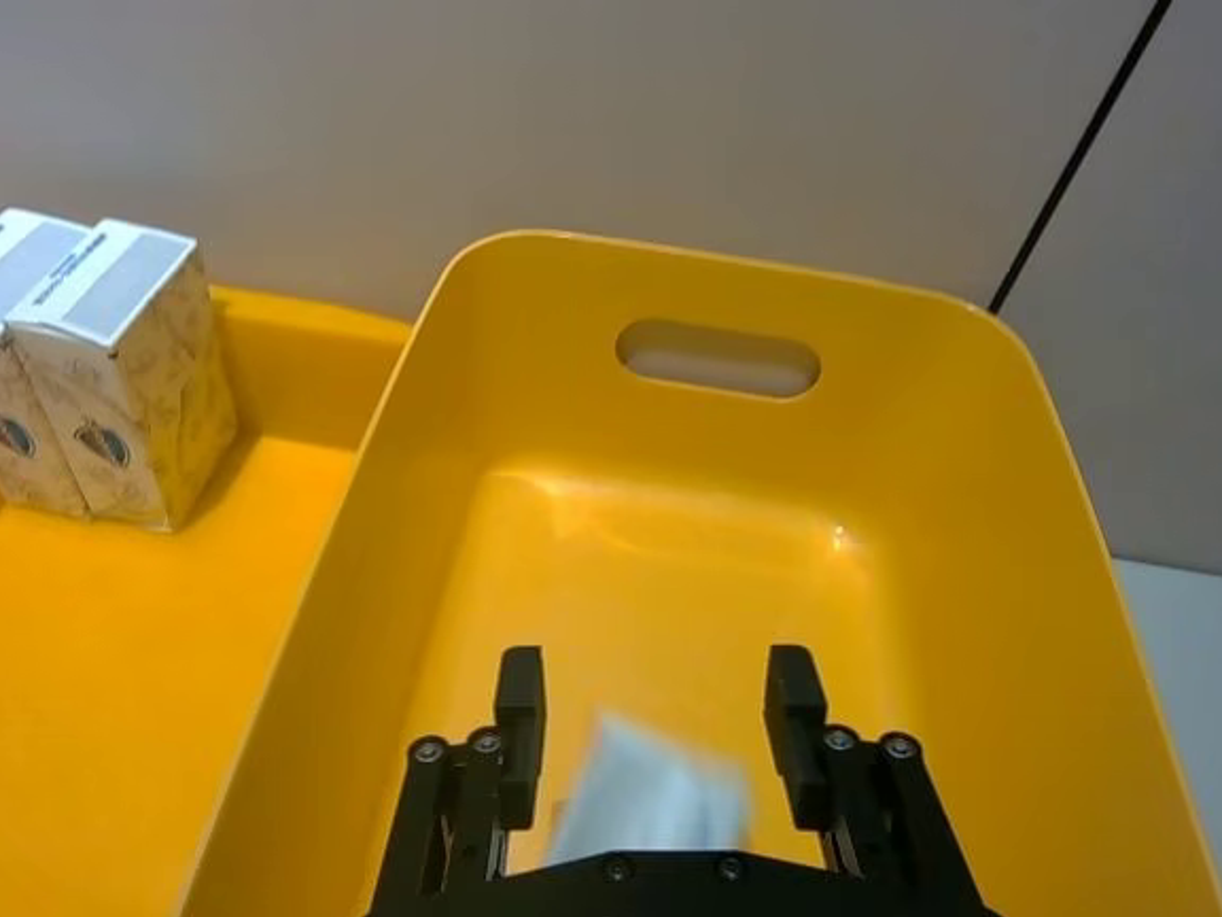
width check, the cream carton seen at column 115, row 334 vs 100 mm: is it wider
no
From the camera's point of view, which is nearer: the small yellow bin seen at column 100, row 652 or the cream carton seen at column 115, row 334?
cream carton
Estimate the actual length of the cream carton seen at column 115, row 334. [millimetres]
103
